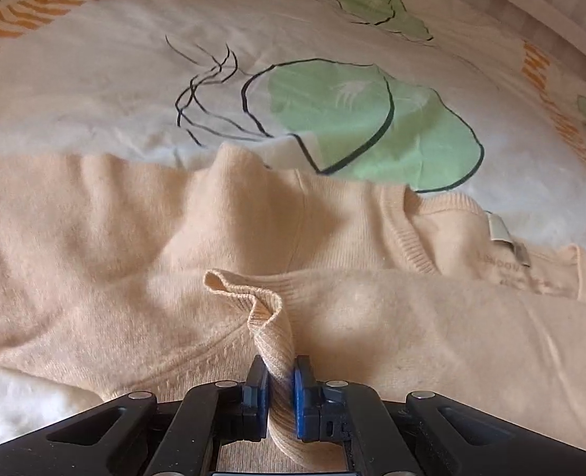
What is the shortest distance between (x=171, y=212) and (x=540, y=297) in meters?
0.229

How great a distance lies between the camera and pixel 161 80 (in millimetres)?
299

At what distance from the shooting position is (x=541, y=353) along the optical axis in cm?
19.0

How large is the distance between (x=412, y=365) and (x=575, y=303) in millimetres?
160

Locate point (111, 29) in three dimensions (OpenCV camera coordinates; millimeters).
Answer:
(-190, -229, 351)

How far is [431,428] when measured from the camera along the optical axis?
0.076 meters

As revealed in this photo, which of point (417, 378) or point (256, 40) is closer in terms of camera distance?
point (417, 378)

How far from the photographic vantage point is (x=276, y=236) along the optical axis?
7.58 inches

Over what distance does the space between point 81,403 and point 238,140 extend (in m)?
0.194

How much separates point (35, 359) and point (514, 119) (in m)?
0.611

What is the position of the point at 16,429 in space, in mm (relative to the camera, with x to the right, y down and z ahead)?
(-99, 65, 102)

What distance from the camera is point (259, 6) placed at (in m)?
0.516

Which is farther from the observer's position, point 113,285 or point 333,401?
point 113,285

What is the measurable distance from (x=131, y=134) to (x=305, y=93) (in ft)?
0.604

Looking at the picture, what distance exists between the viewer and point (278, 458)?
114 mm

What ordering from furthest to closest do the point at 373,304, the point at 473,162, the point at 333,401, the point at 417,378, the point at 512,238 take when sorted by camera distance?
the point at 473,162
the point at 512,238
the point at 373,304
the point at 417,378
the point at 333,401

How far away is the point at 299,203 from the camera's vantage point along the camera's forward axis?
22.1cm

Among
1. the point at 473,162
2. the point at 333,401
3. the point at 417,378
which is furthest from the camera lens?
the point at 473,162

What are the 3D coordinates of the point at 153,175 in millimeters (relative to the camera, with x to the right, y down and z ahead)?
(-72, -33, 194)

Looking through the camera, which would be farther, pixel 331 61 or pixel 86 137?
pixel 331 61

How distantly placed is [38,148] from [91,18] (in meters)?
0.268

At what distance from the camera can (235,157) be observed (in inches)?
7.45

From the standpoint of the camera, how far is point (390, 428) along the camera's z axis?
7.7 centimetres
